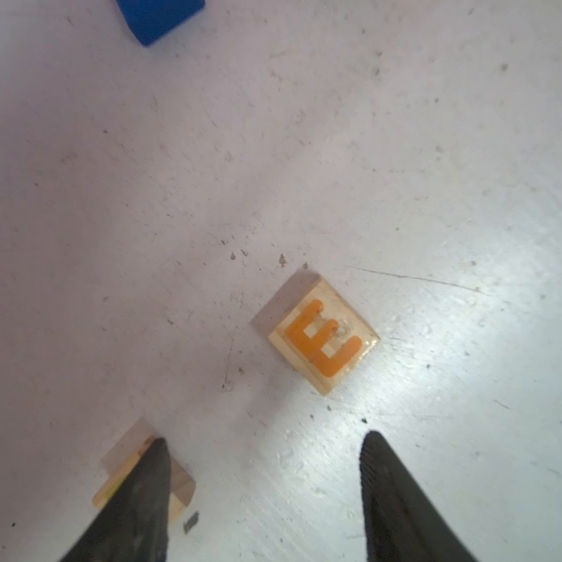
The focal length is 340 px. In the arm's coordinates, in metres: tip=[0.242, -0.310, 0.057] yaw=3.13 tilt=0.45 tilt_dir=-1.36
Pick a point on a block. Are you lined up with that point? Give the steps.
Block: pixel (321, 336)
Where the gripper would land: (264, 394)
Gap right in the picture ~ 0.022 m
Gap up in the picture ~ 0.027 m
Picture right, in the arm's axes = (cos(yaw), sin(yaw)) = (cos(3.13), sin(3.13)) = (-1.000, 0.012)
Picture up, in the arm's axes = (-sin(yaw), cos(yaw)) = (-0.012, -1.000)
Move = gap right * picture right + gap up * picture up = 0.022 * (-1.000, 0.012) + 0.027 * (-0.012, -1.000) = (-0.022, -0.027) m
New position = tip + move = (0.242, -0.310) + (-0.022, -0.027) = (0.220, -0.337) m
Distance to move = sqrt((-0.022)**2 + (-0.027)**2) = 0.035 m
Lined up (within 0.02 m)? 0.035 >= 0.02, so no
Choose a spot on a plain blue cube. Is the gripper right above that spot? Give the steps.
Plain blue cube: pixel (168, 1)
Where the gripper would land: (264, 394)
Gap right in the picture ~ -0.034 m
Gap up in the picture ~ 0.141 m
Picture right, in the arm's axes = (cos(yaw), sin(yaw)) = (cos(3.13), sin(3.13)) = (-1.000, 0.012)
Picture up, in the arm's axes = (-sin(yaw), cos(yaw)) = (-0.012, -1.000)
Move = gap right * picture right + gap up * picture up = -0.034 * (-1.000, 0.012) + 0.141 * (-0.012, -1.000) = (0.032, -0.141) m
New position = tip + move = (0.242, -0.310) + (0.032, -0.141) = (0.274, -0.451) m
Distance to move = sqrt(0.032**2 + (-0.141)**2) = 0.145 m
Lined up (within 0.02 m)? 0.145 >= 0.02, so no
